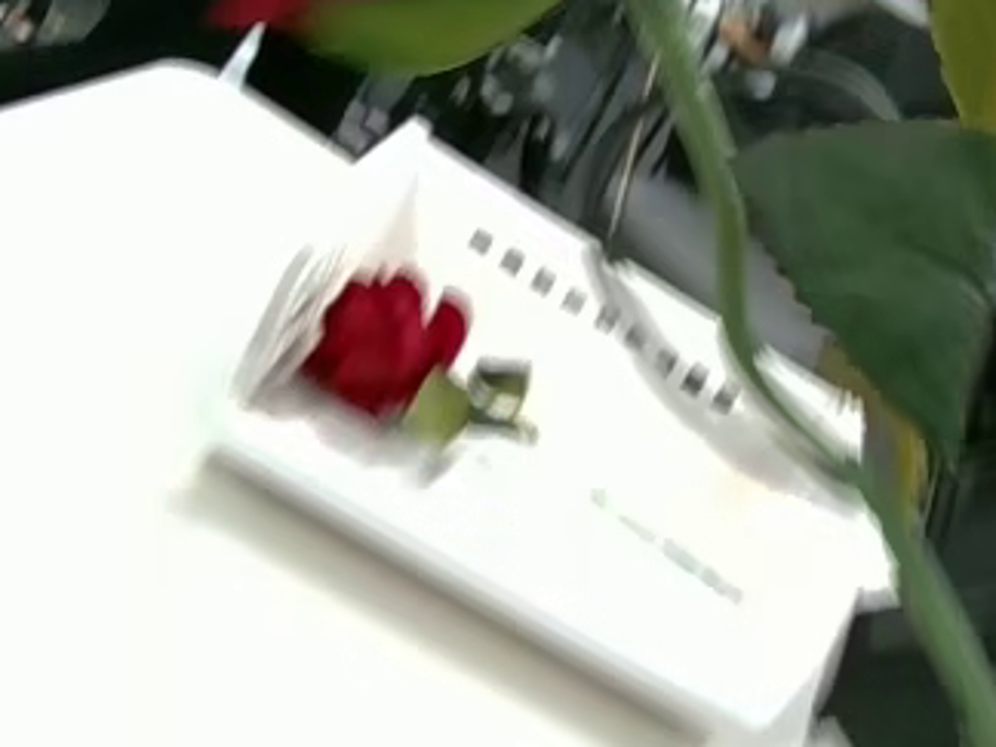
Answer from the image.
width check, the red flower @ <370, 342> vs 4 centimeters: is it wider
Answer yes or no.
yes
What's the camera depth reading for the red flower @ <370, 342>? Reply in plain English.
The camera is 67.6 centimeters from the red flower @ <370, 342>.
